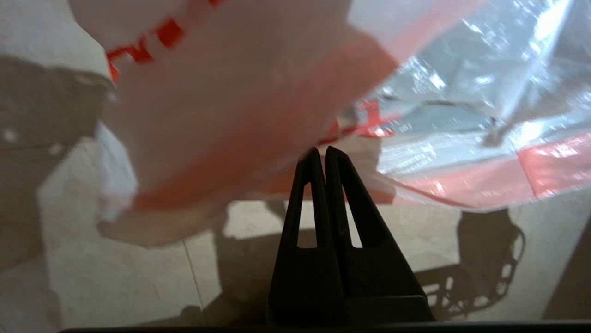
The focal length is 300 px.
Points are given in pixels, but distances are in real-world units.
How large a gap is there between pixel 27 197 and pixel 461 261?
0.731 metres

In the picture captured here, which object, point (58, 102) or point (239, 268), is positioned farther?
point (239, 268)

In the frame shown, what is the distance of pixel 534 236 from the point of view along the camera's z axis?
60.1 centimetres

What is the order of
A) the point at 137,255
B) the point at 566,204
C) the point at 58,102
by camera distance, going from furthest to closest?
the point at 566,204 > the point at 137,255 > the point at 58,102

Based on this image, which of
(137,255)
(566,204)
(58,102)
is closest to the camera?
(58,102)

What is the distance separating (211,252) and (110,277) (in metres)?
0.163

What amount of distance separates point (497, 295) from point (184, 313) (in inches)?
26.21

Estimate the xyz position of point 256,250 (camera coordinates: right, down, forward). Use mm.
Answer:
(-62, 132, 500)

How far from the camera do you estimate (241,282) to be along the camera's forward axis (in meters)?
0.524

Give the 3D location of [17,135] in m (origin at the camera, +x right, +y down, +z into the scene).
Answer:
(-0.334, -0.043, 0.363)

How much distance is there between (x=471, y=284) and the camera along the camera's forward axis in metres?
0.635

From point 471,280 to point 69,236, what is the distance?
2.420 ft

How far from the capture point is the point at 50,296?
1.554ft

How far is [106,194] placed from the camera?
40.9 cm

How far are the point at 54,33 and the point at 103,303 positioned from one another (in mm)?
409

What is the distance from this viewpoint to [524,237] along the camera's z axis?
23.53 inches

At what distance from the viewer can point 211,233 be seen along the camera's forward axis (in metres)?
0.470

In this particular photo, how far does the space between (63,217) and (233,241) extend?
0.238 m

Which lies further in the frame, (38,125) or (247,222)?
(247,222)

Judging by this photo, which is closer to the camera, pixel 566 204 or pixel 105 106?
pixel 105 106

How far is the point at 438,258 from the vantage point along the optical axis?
1.912ft

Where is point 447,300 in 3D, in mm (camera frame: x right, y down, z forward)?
(331, 278, 644)

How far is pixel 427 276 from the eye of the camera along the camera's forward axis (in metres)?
0.600
